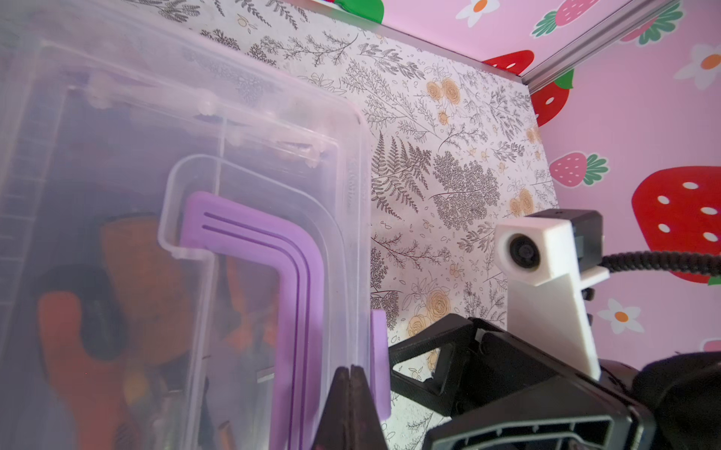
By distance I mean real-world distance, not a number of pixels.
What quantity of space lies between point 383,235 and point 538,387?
0.596ft

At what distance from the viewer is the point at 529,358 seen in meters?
0.142

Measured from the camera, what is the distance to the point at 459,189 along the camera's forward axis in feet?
1.168

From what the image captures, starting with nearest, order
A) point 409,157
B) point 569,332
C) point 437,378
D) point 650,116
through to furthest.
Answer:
point 569,332 → point 437,378 → point 409,157 → point 650,116

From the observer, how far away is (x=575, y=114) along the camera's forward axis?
0.514 metres

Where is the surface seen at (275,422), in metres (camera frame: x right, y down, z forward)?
(-0.032, 0.075, 0.109)

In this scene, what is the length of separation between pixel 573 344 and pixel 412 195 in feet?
0.673

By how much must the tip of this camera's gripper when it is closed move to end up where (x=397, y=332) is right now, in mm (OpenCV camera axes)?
(51, 44, 173)

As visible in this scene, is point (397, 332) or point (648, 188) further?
point (648, 188)

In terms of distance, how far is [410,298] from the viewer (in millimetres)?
282

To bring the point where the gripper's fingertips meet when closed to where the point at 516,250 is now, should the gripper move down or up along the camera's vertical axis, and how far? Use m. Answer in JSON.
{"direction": "up", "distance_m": 0.043}

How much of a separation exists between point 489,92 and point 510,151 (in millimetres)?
103

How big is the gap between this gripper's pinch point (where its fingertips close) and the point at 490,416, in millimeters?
67

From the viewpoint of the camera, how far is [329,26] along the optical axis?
0.291 meters

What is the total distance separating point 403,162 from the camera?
1.023ft

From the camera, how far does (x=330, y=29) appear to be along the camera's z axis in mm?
291

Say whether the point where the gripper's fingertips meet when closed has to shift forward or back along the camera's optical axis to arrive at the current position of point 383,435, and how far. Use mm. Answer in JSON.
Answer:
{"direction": "back", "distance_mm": 31}

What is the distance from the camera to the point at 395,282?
0.906 ft

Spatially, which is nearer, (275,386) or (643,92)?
(275,386)

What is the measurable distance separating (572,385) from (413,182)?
9.32 inches

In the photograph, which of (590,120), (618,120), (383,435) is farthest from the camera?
(590,120)

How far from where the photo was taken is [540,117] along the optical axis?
1.856 ft

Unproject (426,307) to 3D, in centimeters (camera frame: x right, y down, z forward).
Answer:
(8.8, 7.7, 29.1)

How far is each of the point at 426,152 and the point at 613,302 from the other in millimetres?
497

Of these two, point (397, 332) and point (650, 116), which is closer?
point (397, 332)

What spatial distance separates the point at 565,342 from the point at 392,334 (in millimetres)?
149

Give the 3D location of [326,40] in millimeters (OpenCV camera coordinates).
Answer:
(-27, -209, 286)
